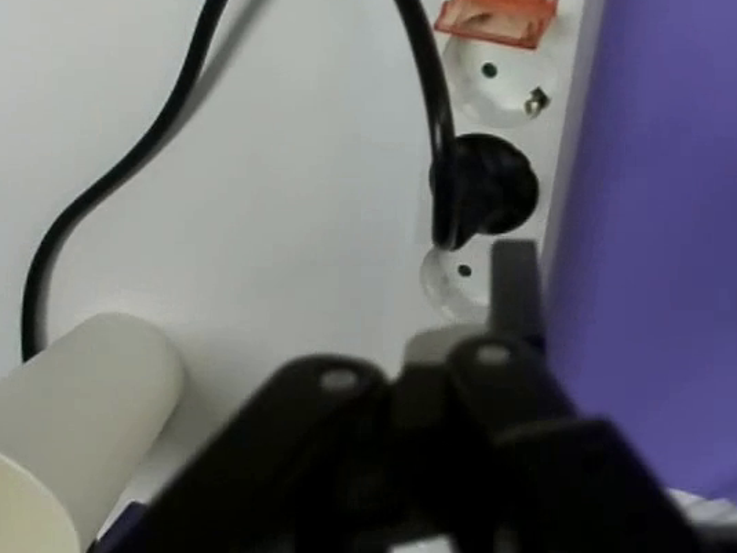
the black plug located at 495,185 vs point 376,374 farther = black plug located at 495,185
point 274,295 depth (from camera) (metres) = 0.47
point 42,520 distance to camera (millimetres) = 457
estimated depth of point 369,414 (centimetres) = 12
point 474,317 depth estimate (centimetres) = 41
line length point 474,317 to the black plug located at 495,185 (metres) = 0.07
